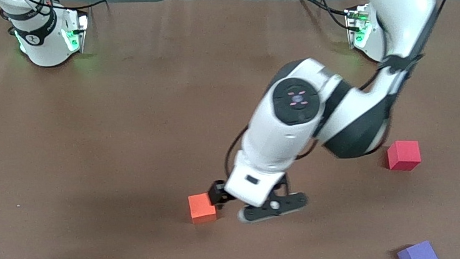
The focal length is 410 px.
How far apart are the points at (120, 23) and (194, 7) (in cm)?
24.8
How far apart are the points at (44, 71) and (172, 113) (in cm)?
43.6
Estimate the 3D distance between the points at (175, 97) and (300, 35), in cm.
45.7
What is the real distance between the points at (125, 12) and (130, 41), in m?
0.129
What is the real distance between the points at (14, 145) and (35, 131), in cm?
7.3
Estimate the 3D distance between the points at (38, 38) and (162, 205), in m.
0.612
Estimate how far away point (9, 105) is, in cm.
124.8
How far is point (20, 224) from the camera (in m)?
1.119
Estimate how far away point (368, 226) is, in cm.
109.6
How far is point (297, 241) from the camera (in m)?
1.081
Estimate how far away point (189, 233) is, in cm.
109.9
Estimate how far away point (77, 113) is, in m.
1.233
